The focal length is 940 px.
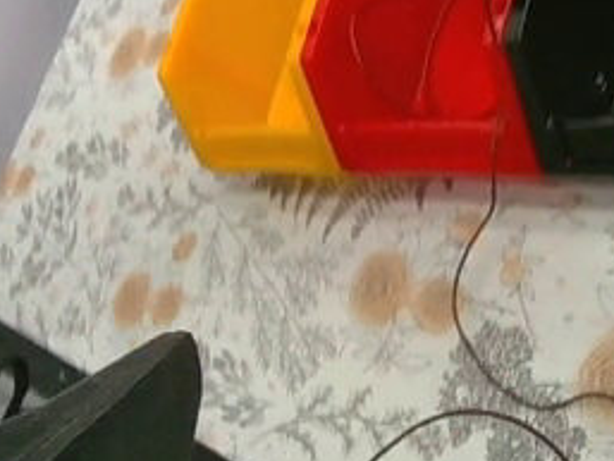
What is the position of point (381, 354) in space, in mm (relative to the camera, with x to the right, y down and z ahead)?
(37, 62, 465)

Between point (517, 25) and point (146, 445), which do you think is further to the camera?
point (517, 25)

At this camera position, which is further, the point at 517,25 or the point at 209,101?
the point at 209,101

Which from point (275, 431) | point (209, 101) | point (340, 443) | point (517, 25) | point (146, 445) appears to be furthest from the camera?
point (209, 101)

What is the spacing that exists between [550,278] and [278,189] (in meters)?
0.20

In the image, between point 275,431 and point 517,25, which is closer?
point 517,25

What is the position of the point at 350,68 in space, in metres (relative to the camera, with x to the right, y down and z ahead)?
(0.022, -0.081, 0.470)

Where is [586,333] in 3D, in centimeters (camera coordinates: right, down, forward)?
(11.9, 4.4, 38.8)

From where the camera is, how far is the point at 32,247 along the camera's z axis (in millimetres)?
752

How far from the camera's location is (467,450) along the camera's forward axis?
0.41 m

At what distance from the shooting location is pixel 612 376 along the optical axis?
1.223 feet

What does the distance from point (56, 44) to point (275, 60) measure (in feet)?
1.23

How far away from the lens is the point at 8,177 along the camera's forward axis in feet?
2.70

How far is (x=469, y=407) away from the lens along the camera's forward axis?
418 mm

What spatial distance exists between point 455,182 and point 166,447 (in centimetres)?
35.4

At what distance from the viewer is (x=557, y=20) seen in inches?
14.92

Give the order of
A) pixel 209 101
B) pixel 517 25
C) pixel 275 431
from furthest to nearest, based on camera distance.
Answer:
pixel 209 101 → pixel 275 431 → pixel 517 25

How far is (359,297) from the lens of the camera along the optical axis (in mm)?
489

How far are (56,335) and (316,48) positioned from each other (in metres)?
0.33

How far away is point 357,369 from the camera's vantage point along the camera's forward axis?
474 millimetres

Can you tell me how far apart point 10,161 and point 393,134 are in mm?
481

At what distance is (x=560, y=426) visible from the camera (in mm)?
382
